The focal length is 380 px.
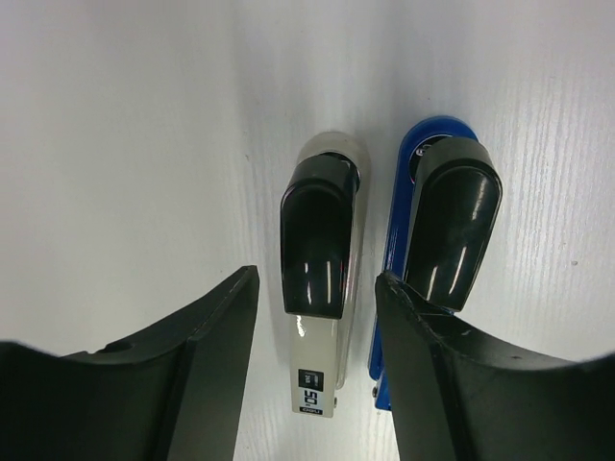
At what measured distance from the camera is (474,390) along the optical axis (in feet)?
0.185

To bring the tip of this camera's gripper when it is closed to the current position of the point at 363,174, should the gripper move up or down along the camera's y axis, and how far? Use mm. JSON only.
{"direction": "up", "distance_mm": 47}

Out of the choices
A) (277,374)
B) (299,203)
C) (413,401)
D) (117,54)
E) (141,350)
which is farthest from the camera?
(277,374)

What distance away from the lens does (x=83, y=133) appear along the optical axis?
0.204m

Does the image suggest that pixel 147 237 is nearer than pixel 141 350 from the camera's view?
No

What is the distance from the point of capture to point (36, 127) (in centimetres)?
20.7

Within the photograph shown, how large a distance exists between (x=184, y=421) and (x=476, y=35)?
17.8cm

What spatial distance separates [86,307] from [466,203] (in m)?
0.243

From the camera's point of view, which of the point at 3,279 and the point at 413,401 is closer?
the point at 413,401

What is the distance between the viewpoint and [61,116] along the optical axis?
202mm

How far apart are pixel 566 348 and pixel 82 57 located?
301 millimetres

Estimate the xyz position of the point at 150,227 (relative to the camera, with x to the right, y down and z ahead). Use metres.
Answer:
(-0.095, -0.002, 0.218)

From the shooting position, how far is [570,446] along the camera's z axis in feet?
0.133

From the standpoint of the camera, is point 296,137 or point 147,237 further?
point 147,237

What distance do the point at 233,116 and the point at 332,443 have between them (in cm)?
22.3

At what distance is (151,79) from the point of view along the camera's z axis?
0.616 ft

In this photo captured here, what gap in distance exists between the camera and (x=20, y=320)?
10.30 inches

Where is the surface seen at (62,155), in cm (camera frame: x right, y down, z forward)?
(-14.1, -4.3, 21.0)

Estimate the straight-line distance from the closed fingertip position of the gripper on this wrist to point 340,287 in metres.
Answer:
0.012

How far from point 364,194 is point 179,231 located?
108 mm

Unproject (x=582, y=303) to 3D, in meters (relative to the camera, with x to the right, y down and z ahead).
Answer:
(0.143, 0.038, 0.196)

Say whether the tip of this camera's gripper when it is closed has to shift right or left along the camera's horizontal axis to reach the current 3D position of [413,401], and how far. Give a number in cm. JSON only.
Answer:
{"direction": "right", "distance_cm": 2.4}

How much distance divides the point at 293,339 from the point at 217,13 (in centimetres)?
15.6

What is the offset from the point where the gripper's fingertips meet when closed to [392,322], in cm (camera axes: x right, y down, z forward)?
(2.4, 0.9, -3.3)

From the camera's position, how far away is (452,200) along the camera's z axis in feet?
0.420

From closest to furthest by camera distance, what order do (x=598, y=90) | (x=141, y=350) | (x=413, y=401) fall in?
1. (x=141, y=350)
2. (x=413, y=401)
3. (x=598, y=90)

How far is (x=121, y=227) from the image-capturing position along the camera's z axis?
0.726 ft
